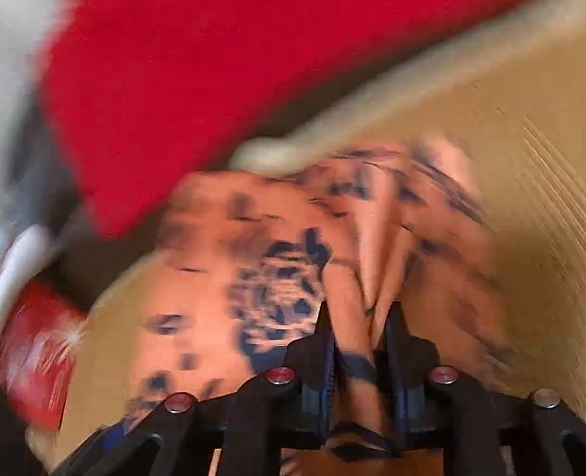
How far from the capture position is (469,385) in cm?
7.1

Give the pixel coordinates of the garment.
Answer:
(261, 251)

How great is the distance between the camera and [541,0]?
0.760 ft

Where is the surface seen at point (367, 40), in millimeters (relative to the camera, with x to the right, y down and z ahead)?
(78, -229, 338)

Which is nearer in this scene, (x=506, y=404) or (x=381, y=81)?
(x=506, y=404)

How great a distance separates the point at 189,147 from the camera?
1.503 feet

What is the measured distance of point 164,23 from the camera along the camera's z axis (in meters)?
0.397

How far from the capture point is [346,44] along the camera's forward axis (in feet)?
1.134

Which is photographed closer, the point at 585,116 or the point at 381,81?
the point at 585,116

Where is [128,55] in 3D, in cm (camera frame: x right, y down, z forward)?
(-27.3, -27.6, 43.2)

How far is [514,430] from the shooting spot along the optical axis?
0.058m

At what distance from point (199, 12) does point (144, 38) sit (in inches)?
4.20

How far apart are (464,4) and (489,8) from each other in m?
0.033

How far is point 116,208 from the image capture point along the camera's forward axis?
1.778 feet

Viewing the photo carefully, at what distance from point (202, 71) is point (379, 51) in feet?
0.767

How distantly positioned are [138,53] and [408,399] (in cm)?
54.8

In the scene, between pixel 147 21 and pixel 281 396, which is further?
pixel 147 21

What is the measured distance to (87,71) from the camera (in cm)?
46.4
